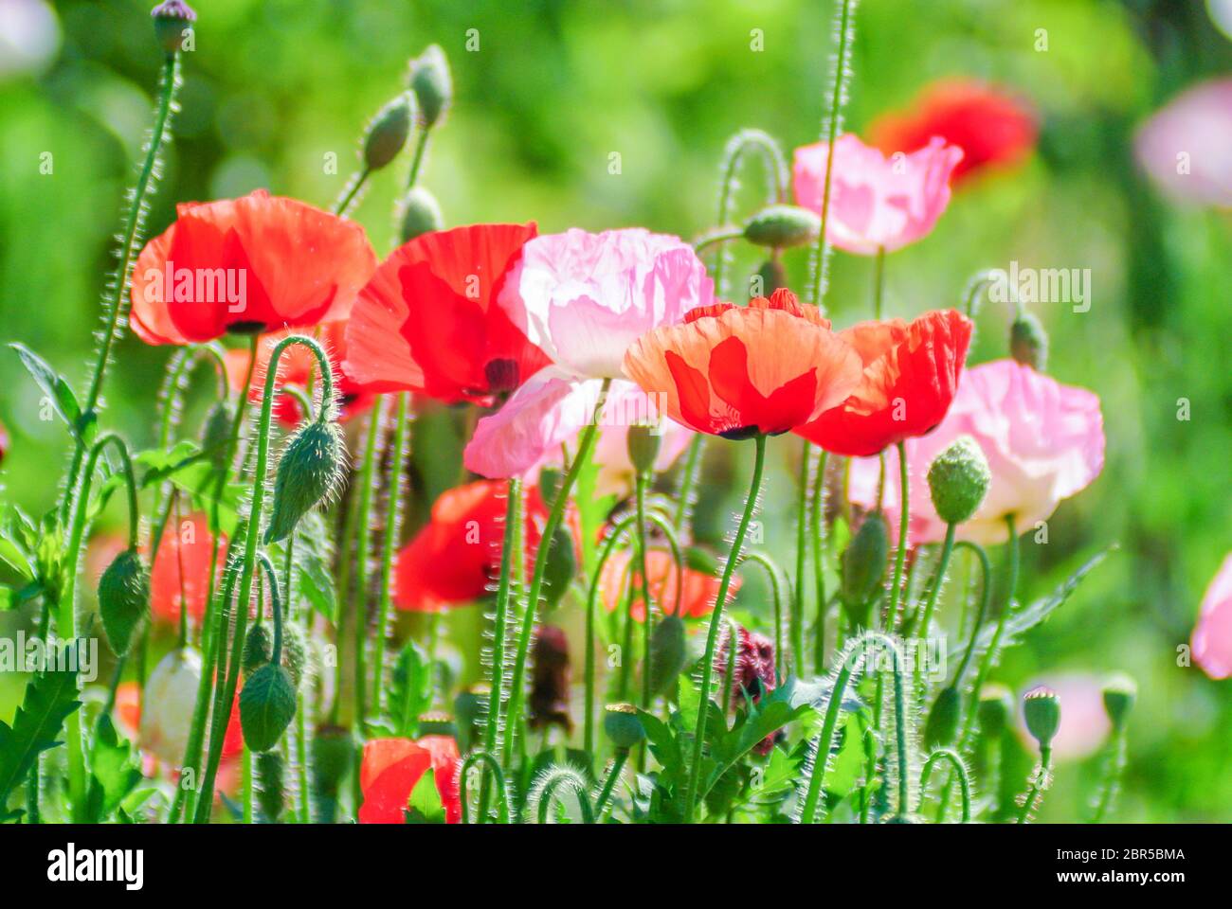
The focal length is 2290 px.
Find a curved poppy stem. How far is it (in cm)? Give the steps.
Location: (717, 622)
Edges: (684, 818), (762, 434)
Size in pixels = √((762 − 684)² + (818 − 434)²) = 392 px
Real size ≈ 8.6 cm
Depth = focal length × real size ÷ size in pixels = 2290 × 8.6 ÷ 392 = 50.2 cm
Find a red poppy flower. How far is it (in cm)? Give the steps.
Location: (247, 269)
Edges: (132, 291), (371, 246)
Size in pixels = √((371 − 132)² + (291 − 246)²) = 243 px
Real size ≈ 5.9 cm
Depth = focal length × real size ÷ size in pixels = 2290 × 5.9 ÷ 243 = 55.6 cm
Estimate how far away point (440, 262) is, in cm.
54.4
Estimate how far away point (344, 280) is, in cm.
56.8
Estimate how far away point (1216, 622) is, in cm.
58.1
